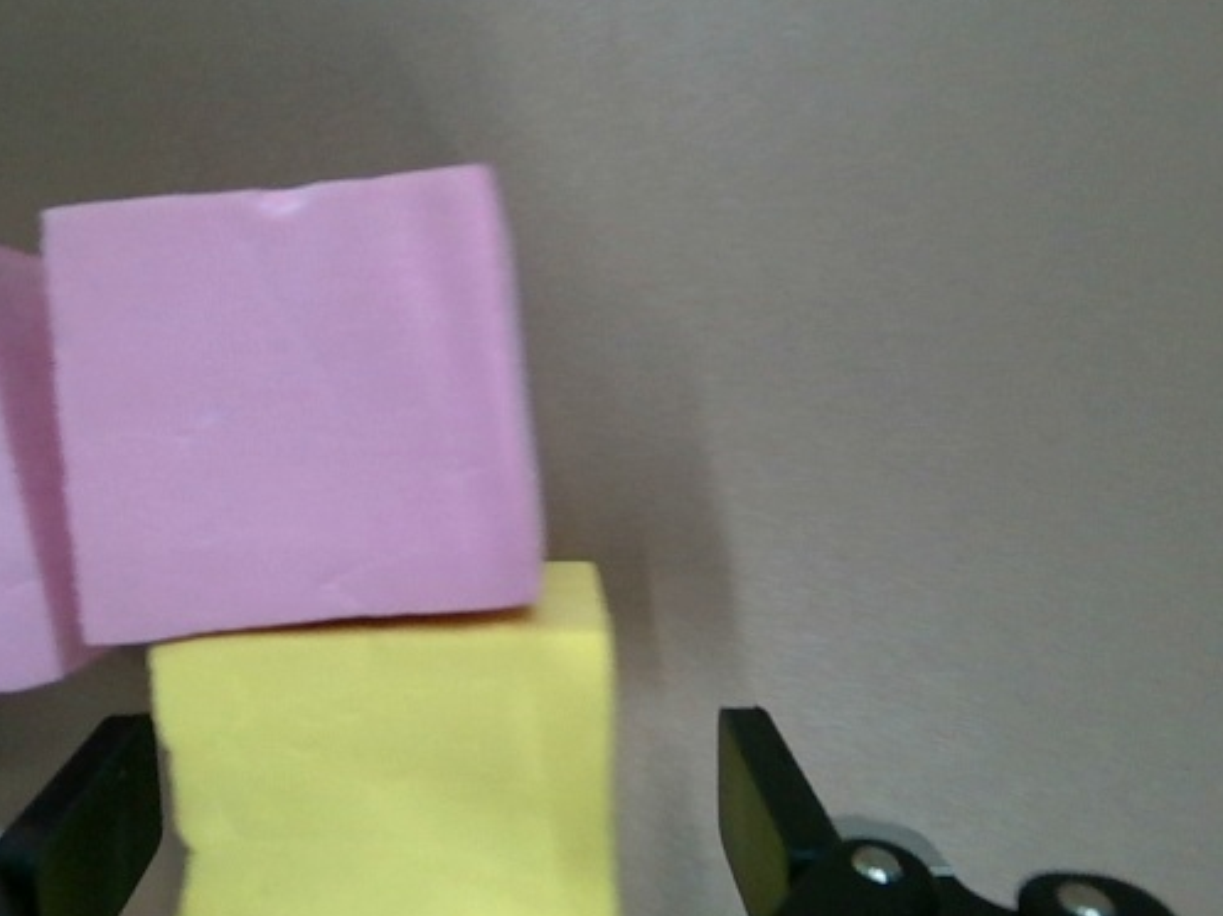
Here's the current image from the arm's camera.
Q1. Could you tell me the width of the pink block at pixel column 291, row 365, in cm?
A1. About 6.2 cm across.

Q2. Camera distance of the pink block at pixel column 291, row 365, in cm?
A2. 12.7 cm from the camera.

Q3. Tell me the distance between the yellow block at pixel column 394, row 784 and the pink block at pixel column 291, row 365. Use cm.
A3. Around 5.7 cm, point to point.

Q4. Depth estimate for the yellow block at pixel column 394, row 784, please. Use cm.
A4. The camera is 12.5 cm from the yellow block at pixel column 394, row 784.

